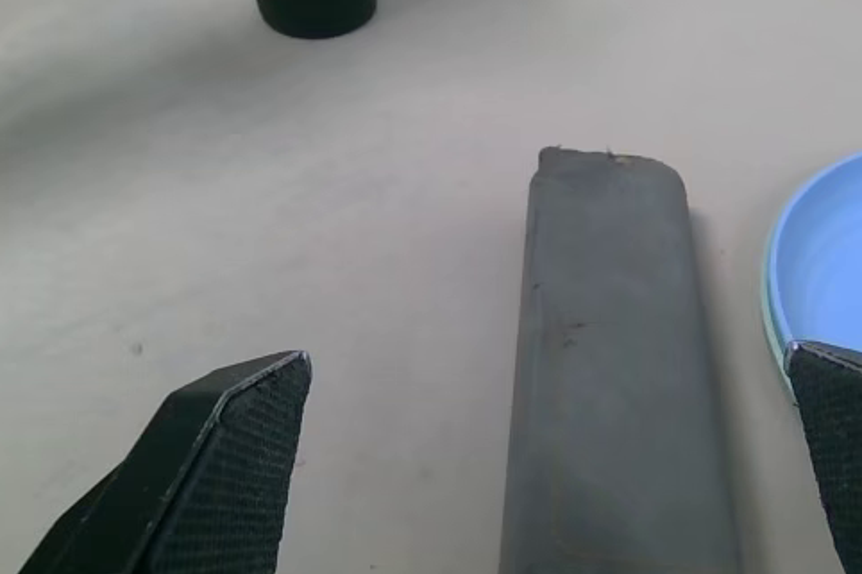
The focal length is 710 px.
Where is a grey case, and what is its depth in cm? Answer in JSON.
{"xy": [621, 535], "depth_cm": 18.0}
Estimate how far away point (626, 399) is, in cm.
20.7
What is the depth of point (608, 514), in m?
0.184
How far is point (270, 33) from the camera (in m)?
0.379
